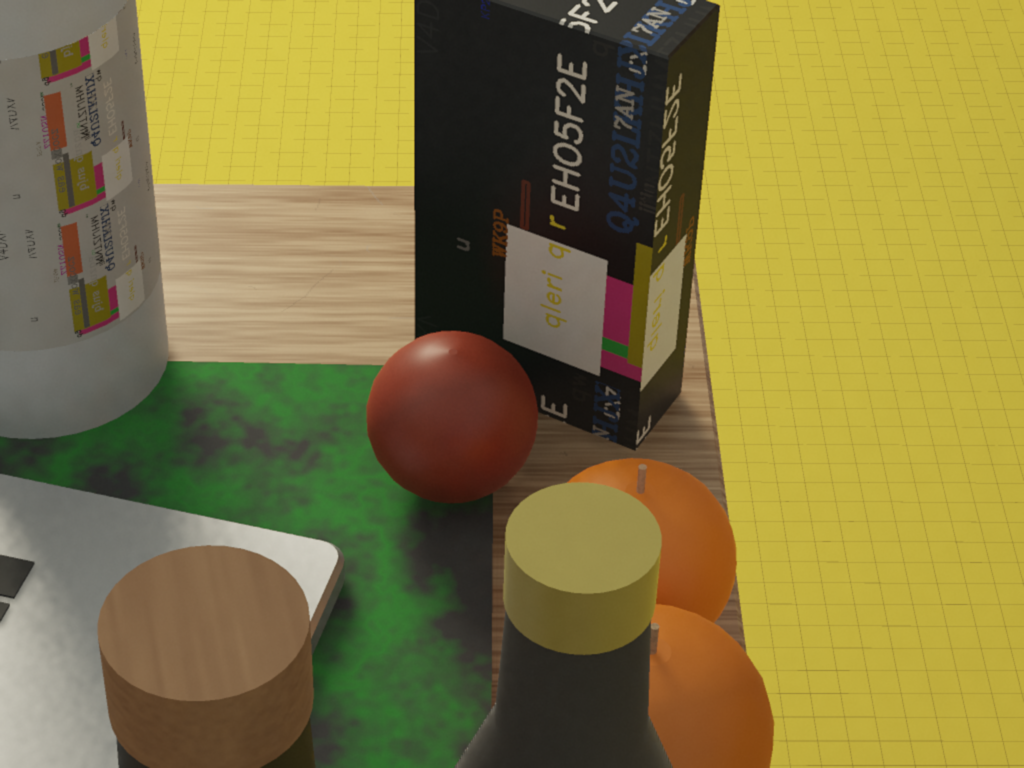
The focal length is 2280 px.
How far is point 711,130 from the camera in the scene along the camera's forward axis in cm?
230.0

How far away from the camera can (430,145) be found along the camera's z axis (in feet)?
2.501

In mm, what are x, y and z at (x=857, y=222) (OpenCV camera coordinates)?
(331, -155, 2191)

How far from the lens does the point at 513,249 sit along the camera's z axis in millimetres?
771

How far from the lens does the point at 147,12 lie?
2.436 m

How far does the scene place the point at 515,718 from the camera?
458mm

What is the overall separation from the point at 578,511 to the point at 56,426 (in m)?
0.386

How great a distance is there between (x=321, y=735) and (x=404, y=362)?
0.417 feet

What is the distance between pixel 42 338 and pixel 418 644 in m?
0.165

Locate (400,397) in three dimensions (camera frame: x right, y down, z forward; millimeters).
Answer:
(-36, 4, 740)

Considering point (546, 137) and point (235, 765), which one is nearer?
point (235, 765)

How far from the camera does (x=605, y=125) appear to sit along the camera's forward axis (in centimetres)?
71.9

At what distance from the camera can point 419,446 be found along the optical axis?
73.8 cm

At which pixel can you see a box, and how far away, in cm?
[564,192], 74.4 cm

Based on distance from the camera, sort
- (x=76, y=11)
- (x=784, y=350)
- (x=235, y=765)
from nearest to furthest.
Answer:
(x=235, y=765)
(x=76, y=11)
(x=784, y=350)

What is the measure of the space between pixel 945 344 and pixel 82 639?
1.454 metres

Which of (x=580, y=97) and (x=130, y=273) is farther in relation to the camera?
(x=130, y=273)

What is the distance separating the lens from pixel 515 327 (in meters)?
0.792
